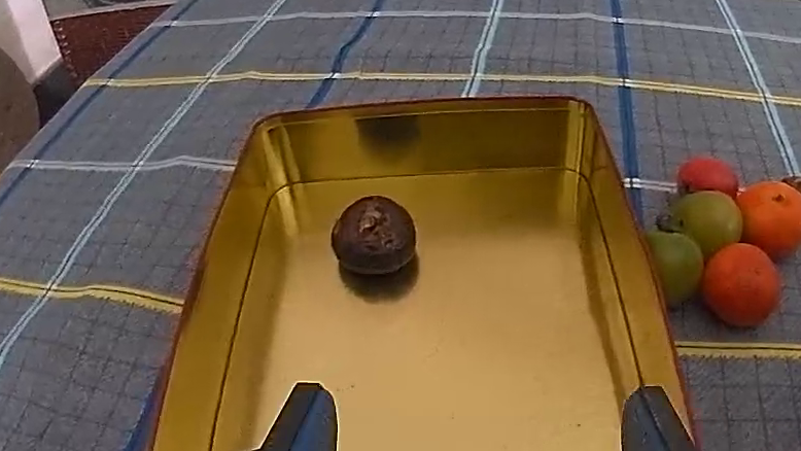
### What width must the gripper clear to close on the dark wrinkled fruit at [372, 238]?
0.039 metres

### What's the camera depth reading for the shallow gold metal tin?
0.256 metres

